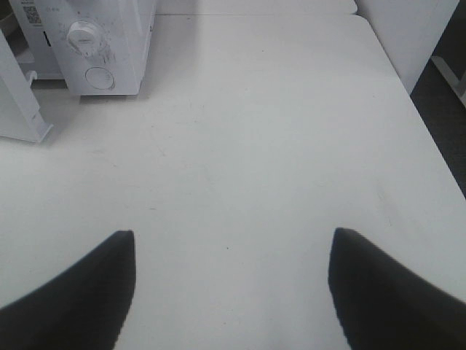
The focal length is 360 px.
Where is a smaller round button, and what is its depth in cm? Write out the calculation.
Position in the image: (99, 76)
Edge pixels: (86, 78), (113, 78)
Size in pixels = 113 − 86 = 27 px
Physical size ≈ 3.5 cm
Depth = focal length × physical size ÷ size in pixels = 360 × 3.5 ÷ 27 = 46.7 cm
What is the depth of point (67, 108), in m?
0.51
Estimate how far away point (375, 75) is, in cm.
57.9
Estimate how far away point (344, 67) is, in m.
0.59
